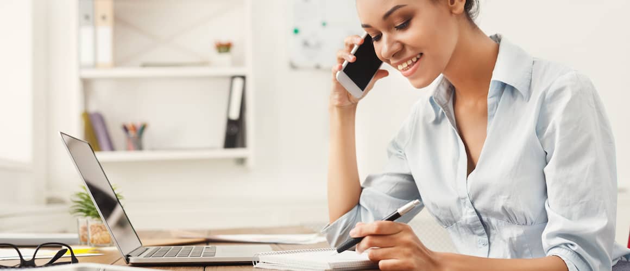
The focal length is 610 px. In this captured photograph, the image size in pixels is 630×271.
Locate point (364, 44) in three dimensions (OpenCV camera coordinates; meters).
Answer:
(0.10, -0.19, 1.29)

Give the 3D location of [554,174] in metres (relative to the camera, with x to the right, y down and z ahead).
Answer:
(0.37, 0.06, 0.94)

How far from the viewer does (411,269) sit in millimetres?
761

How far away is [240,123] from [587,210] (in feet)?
6.19

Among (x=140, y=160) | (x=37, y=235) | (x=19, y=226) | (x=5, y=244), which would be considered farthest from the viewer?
(x=140, y=160)

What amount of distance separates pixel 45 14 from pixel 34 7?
0.15 metres

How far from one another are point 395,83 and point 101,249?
1.84 m

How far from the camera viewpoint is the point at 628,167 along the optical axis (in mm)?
2770

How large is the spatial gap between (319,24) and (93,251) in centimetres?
186

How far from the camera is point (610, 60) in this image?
277cm

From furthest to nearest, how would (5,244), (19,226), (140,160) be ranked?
(140,160) → (19,226) → (5,244)

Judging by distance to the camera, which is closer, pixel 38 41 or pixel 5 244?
pixel 5 244

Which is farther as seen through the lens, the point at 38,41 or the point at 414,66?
the point at 38,41

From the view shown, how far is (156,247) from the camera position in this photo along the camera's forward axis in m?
1.11

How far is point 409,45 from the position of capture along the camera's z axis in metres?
1.07

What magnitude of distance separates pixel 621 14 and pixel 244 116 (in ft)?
5.83

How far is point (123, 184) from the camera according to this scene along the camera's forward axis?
105 inches

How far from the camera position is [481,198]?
1055mm

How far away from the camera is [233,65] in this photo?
2.71 m

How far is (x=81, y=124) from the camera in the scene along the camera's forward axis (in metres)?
2.52

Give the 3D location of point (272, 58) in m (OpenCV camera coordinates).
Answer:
(-0.19, -0.35, 2.76)

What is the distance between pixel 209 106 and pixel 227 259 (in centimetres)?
187

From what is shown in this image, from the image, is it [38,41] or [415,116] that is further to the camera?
[38,41]
